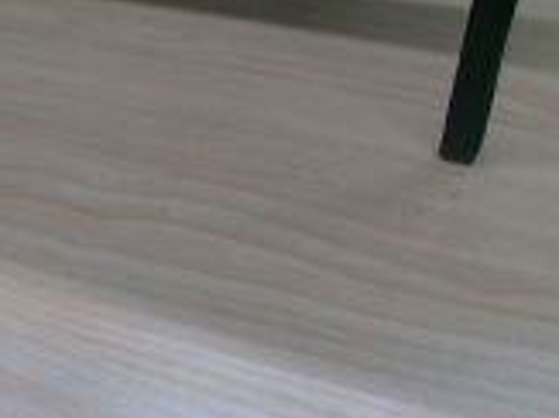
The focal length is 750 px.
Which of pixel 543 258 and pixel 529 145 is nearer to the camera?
pixel 543 258

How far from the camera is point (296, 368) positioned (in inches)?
8.56

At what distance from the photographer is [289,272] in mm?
247

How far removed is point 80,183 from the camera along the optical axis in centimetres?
27.7

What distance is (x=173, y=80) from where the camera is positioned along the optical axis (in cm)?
33.1

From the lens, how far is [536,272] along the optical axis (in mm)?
251

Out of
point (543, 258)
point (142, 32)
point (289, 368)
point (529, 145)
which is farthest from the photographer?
point (142, 32)

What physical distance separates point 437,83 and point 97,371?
196mm

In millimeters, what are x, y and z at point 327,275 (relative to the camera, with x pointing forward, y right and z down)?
(247, 15, 22)

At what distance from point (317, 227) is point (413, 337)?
0.178 ft

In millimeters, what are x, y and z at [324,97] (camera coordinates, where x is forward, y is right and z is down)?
(324, 17, -46)

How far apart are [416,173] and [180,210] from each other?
8.9 cm

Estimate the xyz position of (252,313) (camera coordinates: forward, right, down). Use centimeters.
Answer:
(23.3, -0.9, 3.3)

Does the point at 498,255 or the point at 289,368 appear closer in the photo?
the point at 289,368

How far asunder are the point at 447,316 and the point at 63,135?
165 millimetres

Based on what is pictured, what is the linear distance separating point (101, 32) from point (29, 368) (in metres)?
0.202

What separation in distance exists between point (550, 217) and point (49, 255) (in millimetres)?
172

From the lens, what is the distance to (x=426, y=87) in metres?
0.331

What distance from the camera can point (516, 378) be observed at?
219 mm

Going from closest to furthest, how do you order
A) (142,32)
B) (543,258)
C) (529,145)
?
(543,258) < (529,145) < (142,32)

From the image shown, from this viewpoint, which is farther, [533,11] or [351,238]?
[533,11]

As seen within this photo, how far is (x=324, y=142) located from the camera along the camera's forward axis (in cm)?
30.1

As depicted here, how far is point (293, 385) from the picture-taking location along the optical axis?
21.3 centimetres
